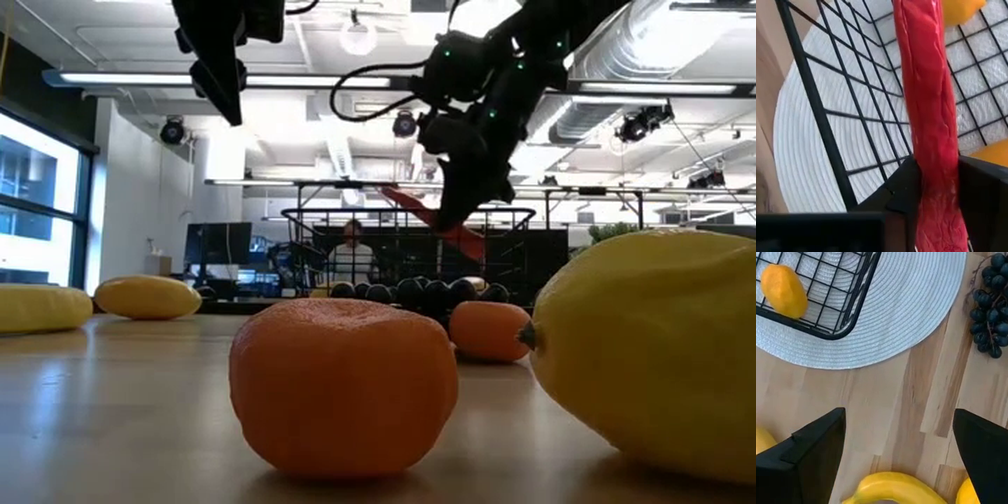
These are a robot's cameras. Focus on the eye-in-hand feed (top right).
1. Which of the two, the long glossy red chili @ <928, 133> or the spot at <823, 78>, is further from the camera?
spot at <823, 78>
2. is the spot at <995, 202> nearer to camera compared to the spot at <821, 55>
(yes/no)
Yes
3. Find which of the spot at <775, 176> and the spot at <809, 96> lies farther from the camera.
spot at <775, 176>
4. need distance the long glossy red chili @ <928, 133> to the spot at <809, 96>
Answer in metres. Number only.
0.053
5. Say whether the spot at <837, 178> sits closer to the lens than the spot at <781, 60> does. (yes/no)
Yes
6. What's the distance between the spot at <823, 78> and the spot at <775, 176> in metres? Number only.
0.107
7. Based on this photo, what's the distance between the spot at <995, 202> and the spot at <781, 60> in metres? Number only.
0.257
